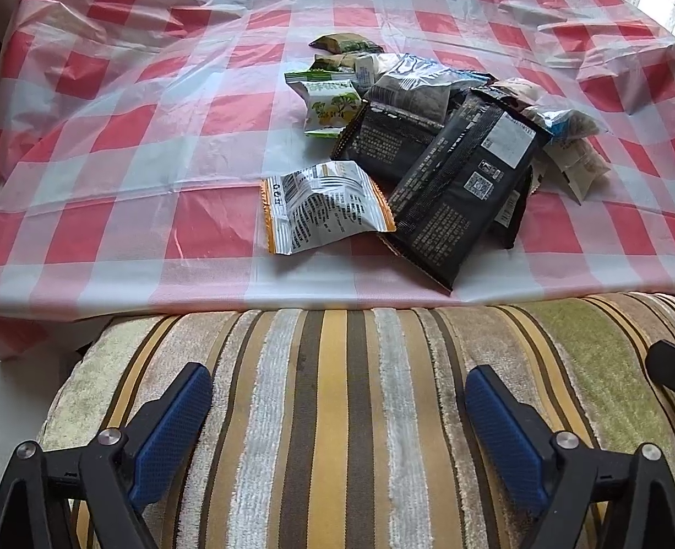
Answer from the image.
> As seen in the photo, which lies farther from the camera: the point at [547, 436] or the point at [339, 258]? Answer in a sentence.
That's the point at [339, 258].
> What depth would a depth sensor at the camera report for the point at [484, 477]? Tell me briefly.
About 3.3 inches from the camera.
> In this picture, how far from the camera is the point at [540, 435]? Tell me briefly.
Roughly 2.7 inches.
